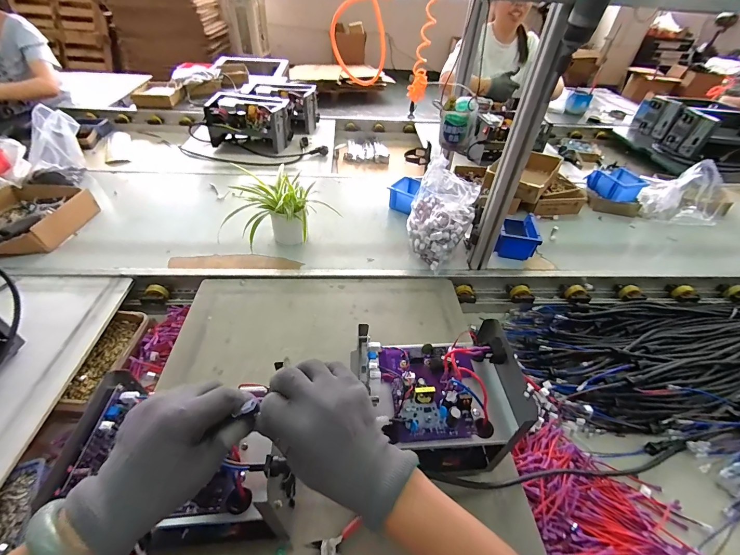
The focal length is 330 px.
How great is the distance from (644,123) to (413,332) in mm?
1879

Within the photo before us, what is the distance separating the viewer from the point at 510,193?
0.700 m

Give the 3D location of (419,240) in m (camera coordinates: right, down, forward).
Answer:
(0.122, -0.091, 0.822)

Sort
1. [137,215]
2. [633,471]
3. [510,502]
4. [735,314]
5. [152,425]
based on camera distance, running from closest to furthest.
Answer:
1. [152,425]
2. [510,502]
3. [633,471]
4. [735,314]
5. [137,215]

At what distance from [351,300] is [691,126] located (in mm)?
1723

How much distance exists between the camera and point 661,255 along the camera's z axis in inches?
42.01

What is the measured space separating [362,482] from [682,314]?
98.2 centimetres

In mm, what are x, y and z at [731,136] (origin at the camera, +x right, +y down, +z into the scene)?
(1585, -616, 1451)

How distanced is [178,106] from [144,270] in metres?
1.293

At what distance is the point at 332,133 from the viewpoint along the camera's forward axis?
1.579m

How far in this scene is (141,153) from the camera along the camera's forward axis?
1.515m

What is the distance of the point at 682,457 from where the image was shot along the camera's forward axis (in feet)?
1.979

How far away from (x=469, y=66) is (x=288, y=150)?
0.739 metres

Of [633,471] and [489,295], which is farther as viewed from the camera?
[489,295]

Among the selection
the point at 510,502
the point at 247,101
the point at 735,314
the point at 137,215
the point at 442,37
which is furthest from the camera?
the point at 442,37

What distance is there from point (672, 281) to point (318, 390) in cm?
105.1

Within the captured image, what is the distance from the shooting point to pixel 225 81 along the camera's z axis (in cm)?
188.7

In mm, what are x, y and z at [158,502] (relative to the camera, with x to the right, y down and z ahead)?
(-152, 162, 238)

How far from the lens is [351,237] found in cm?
93.1

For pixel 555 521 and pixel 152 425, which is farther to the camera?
pixel 555 521

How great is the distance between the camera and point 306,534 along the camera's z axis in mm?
439

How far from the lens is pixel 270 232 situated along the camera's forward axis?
0.923m
